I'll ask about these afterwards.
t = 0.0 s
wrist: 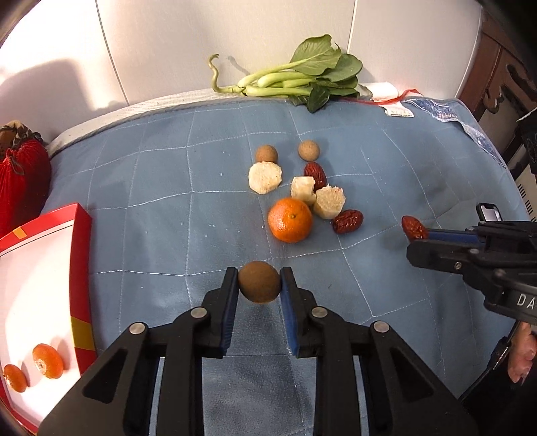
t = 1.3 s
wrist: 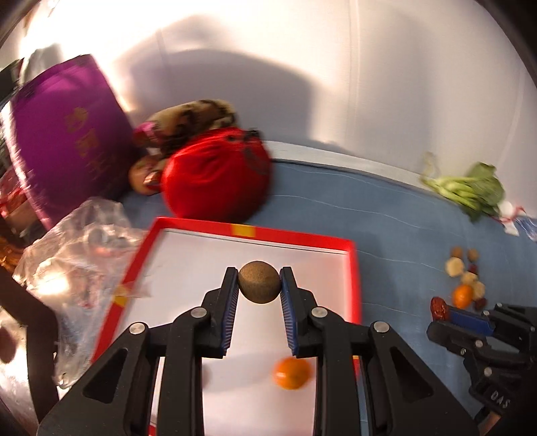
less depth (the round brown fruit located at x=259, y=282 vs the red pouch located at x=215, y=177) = round brown fruit
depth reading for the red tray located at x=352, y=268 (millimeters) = 212
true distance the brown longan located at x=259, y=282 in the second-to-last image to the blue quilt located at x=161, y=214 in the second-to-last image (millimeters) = 117
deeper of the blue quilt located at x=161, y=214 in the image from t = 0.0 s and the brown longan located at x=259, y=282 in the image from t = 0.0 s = blue quilt
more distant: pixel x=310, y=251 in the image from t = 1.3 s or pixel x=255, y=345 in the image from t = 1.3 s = pixel x=310, y=251 in the image from t = 1.3 s
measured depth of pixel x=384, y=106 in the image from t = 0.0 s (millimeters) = 257
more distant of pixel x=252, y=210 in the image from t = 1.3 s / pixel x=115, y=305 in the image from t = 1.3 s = pixel x=252, y=210 in the image from t = 1.3 s
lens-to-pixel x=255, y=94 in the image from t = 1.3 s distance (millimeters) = 349
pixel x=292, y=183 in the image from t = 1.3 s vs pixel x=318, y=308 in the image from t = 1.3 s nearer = pixel x=318, y=308 in the image from t = 1.3 s
